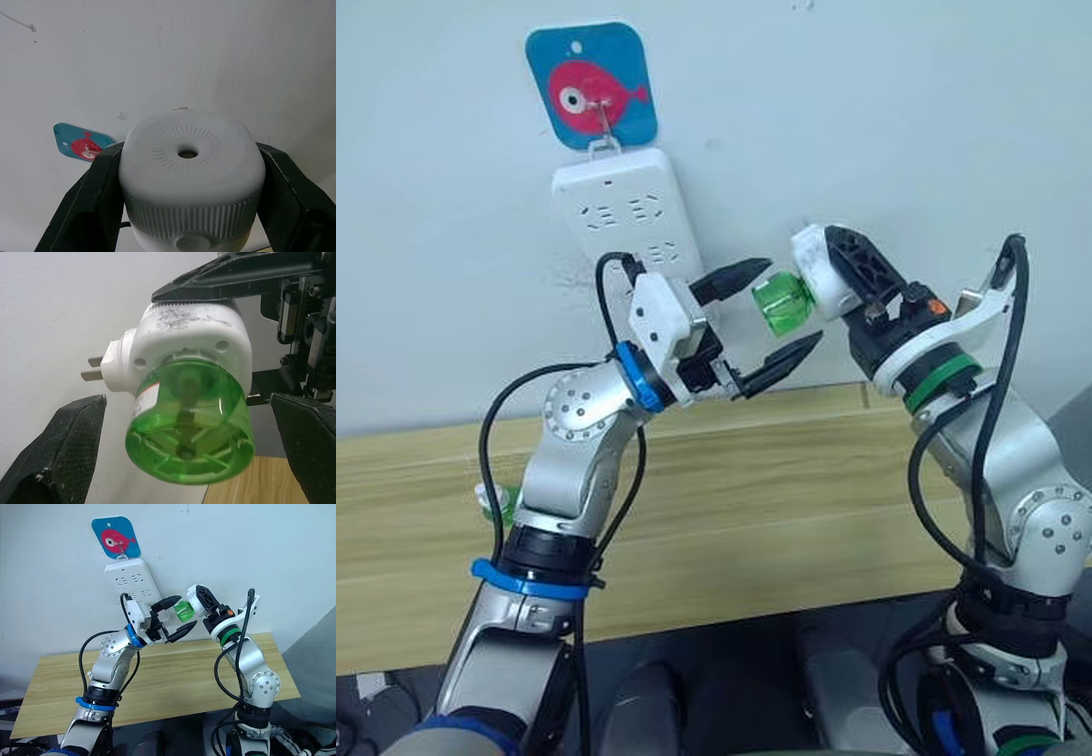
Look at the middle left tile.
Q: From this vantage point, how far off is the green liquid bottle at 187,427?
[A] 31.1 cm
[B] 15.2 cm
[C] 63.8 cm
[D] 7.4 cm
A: [D]
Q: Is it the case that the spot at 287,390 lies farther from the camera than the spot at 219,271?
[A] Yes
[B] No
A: [A]
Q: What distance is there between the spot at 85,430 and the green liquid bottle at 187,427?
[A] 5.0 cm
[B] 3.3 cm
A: [B]
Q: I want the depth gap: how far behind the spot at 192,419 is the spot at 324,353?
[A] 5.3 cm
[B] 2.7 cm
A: [B]
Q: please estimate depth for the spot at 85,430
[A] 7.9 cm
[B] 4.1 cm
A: [A]
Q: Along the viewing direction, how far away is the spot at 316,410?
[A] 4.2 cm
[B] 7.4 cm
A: [B]
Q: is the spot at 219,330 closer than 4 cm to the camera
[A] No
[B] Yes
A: [A]
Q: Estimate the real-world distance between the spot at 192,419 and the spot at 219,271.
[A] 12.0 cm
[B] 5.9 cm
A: [B]
